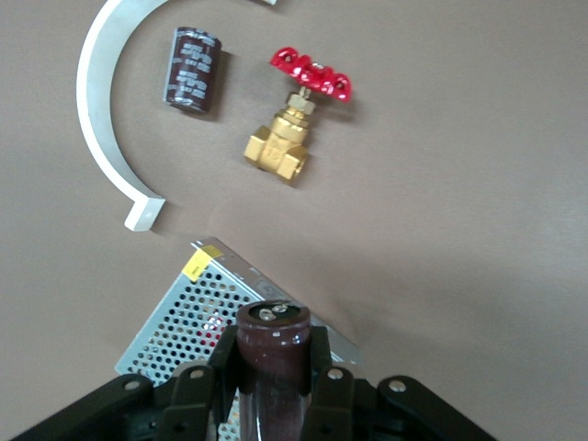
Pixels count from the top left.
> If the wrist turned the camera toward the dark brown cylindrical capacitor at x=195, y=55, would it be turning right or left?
left
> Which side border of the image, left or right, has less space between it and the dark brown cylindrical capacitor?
left
